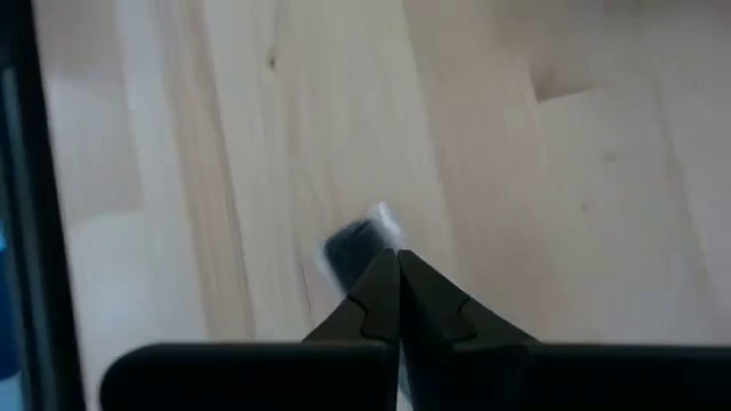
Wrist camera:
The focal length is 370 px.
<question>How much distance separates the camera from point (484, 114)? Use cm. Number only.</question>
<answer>15.9</answer>
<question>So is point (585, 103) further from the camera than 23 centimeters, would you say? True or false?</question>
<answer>False.</answer>
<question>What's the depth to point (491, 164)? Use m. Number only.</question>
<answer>0.157</answer>
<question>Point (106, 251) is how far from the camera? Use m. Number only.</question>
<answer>0.179</answer>
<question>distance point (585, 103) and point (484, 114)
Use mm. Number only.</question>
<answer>41</answer>
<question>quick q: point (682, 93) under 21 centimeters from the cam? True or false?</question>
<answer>True.</answer>
